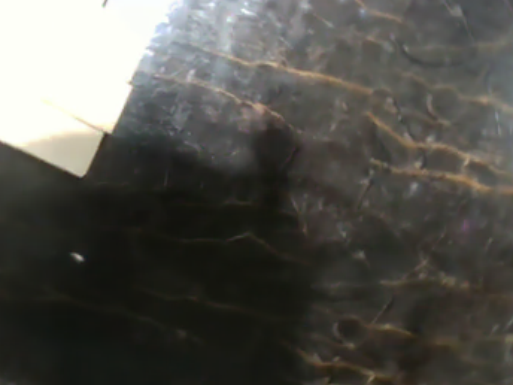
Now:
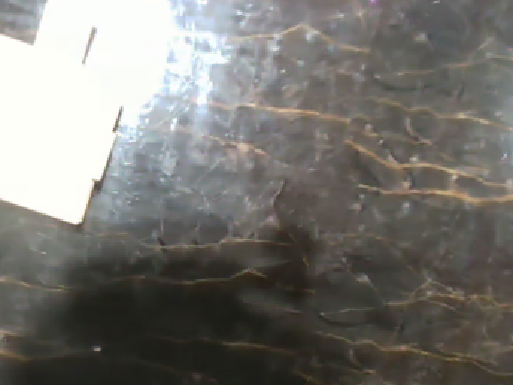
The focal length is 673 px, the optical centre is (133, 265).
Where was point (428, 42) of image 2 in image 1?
[463, 17]
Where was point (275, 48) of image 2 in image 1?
[305, 6]
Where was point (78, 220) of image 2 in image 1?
[82, 172]
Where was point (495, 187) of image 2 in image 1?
[505, 176]
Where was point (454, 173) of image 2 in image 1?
[466, 158]
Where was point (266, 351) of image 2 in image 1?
[253, 315]
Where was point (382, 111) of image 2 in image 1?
[405, 85]
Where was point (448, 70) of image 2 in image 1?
[478, 49]
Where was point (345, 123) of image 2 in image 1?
[366, 93]
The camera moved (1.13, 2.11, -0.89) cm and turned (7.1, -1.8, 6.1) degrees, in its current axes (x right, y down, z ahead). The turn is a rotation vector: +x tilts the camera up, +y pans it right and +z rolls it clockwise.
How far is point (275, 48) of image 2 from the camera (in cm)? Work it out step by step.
Same point in image 1: (305, 6)
Lens distortion: small
Without the rotation = (305, 6) rotated by (-7.1, 1.8, -6.1) degrees = (297, 79)
Parallax in y = 79 - 48 = 31 px
Pixels from centre = 79 - 265 = -186 px
Depth = (focal length * move down - pixels from centre * move ahead) / parallax = (673 * 2.11 - (-186) * (-0.89)) / 31 = (1420.03 - 165.54) / 31 = 1254.49 / 31 = 40.5 cm
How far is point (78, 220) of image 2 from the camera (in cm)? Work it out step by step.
Same point in image 1: (82, 172)
Lens distortion: small
Without the rotation = (82, 172) rotated by (-7.1, 1.8, -6.1) degrees = (98, 261)
Parallax in y = 261 - 220 = 41 px
Pixels from centre = 261 - 265 = -4 px
Depth = (focal length * move down - pixels from centre * move ahead) / parallax = (673 * 2.11 - (-4) * (-0.89)) / 41 = (1420.03 - 3.56) / 41 = 1416.47 / 41 = 34.5 cm
